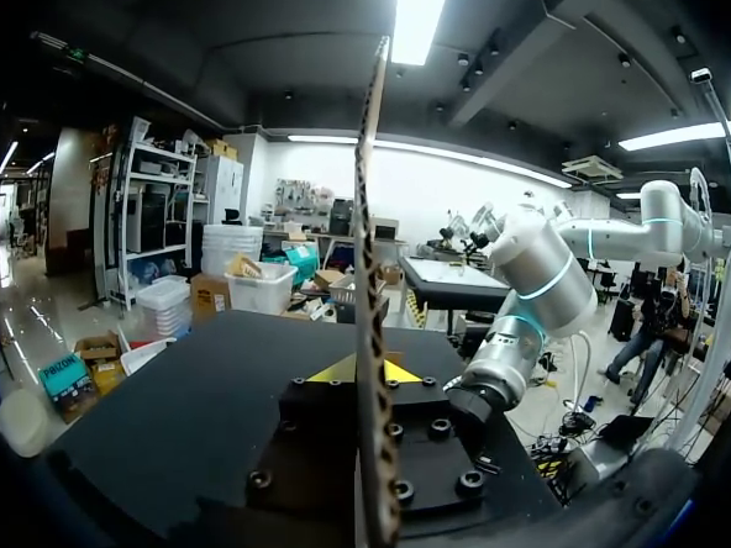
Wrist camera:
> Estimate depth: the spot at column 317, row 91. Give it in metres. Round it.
3.8 meters.
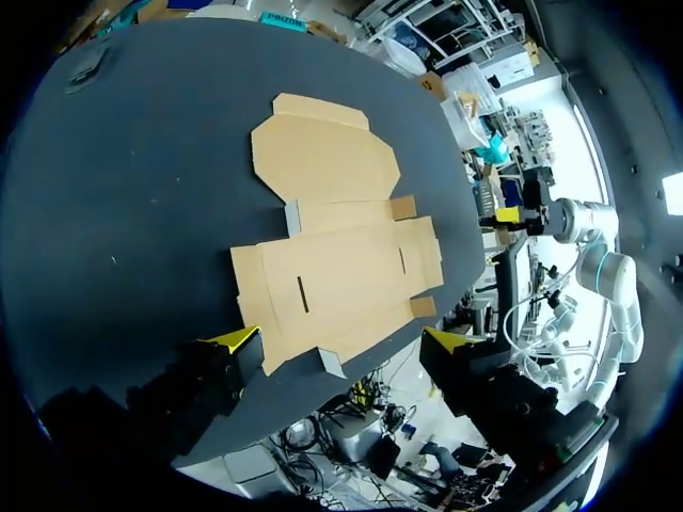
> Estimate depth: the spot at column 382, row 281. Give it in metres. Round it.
0.3 meters.
